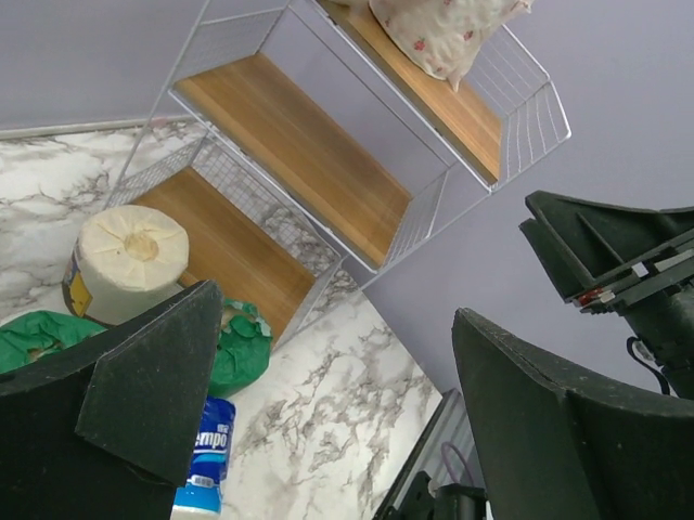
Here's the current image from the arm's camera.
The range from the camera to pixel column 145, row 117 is 72.3cm.
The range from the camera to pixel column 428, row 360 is 85.4cm.
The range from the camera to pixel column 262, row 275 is 68.9cm.
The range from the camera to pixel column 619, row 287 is 29.1cm.
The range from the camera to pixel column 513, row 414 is 9.5cm.
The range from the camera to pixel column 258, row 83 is 52.5cm.
